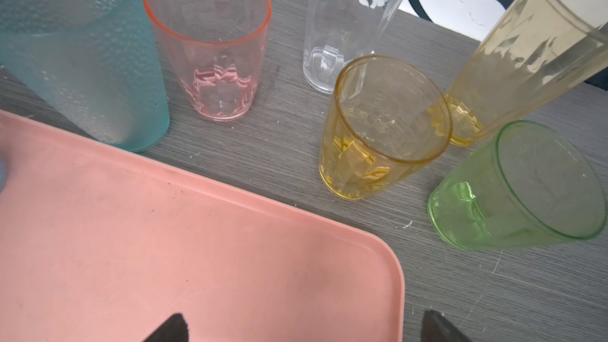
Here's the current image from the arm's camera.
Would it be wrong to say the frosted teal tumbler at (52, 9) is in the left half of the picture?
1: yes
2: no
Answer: 2
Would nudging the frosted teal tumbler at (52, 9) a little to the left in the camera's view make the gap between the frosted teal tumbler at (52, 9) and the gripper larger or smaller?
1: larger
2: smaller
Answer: 1
